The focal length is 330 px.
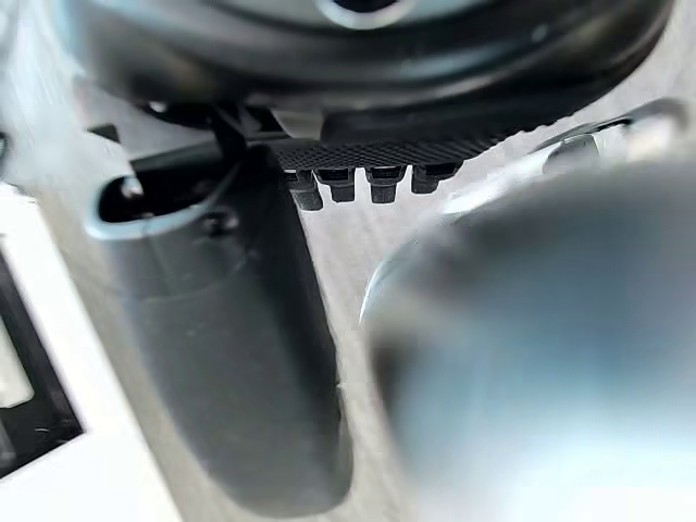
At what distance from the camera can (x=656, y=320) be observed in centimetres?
6.7

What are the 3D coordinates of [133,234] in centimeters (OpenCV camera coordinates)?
(-3.0, -0.4, 4.4)

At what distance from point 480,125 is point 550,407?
0.062 meters

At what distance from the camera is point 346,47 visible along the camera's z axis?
0.043 m

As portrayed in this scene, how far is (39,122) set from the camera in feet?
3.236

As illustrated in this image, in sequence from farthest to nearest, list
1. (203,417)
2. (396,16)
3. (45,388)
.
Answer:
1. (45,388)
2. (203,417)
3. (396,16)

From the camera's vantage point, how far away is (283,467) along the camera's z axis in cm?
7.1

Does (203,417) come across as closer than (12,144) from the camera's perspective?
Yes

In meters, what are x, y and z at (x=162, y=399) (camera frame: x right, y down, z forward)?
(-0.037, 0.026, 0.063)

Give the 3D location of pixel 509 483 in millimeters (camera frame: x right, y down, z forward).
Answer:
(38, 54, 81)

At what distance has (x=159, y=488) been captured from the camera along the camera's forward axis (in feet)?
3.163

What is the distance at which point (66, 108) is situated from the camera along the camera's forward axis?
0.941 meters

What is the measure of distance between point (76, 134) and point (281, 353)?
125.1cm

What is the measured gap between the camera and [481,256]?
0.265ft

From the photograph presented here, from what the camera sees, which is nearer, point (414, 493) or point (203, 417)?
point (203, 417)

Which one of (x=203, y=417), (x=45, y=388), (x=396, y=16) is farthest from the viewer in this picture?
(x=45, y=388)

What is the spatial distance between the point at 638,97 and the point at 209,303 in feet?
2.386

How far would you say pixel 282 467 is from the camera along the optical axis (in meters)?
0.071

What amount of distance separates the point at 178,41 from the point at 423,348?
83mm

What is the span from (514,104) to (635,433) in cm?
7.0

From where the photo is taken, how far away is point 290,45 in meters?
0.042

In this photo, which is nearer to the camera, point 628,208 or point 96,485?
point 628,208

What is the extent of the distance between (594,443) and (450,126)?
0.244ft
